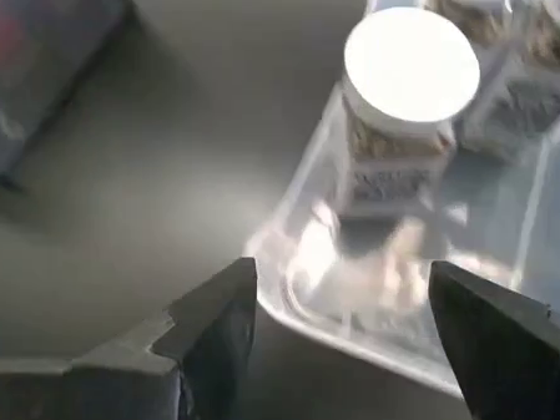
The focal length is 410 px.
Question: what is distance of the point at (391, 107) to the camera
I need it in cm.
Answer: 12.9

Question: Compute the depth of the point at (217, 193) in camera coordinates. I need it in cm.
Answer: 24.3

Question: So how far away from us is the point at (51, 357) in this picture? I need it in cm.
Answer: 21.7

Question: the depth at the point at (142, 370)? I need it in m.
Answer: 0.051

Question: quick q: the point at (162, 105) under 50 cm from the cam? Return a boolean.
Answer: True

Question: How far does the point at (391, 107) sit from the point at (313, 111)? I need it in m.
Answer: 0.133

